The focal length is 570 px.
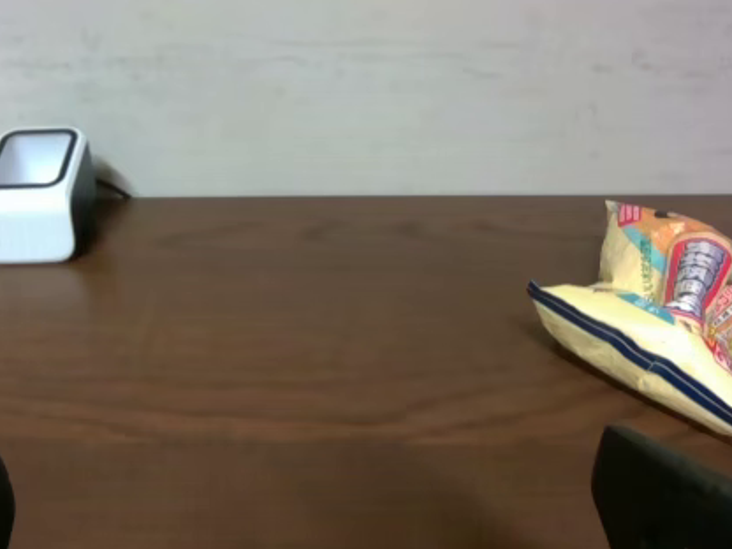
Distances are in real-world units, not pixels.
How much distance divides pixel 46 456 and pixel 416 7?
1.510 ft

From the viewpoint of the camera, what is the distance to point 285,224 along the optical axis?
21.83 inches

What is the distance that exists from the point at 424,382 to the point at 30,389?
250 millimetres

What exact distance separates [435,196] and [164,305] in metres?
0.323

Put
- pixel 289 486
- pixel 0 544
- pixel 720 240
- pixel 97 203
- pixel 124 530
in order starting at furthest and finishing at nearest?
pixel 97 203
pixel 720 240
pixel 289 486
pixel 124 530
pixel 0 544

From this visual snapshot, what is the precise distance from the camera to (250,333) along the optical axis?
1.316 ft

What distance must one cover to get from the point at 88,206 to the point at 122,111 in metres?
0.098

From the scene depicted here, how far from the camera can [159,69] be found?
1.682 feet

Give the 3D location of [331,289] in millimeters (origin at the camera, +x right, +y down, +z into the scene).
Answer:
(-29, 12, 457)

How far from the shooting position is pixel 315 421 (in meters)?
0.333

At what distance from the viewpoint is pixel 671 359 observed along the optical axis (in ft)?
1.115

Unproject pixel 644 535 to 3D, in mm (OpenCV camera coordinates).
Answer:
(40, 38, 87)

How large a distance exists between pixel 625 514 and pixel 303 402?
270 millimetres

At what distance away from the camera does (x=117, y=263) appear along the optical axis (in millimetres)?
474

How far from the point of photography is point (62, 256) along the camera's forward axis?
45.1 cm

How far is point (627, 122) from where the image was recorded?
604 mm

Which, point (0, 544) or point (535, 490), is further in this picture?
point (535, 490)

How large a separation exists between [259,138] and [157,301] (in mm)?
213

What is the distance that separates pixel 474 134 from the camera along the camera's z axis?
23.26 inches

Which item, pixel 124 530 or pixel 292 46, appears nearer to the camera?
pixel 124 530

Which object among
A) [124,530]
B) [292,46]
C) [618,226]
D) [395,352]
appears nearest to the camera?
[124,530]

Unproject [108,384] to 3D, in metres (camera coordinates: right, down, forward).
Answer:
(-0.165, 0.070, 0.345)

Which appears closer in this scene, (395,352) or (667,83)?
(395,352)
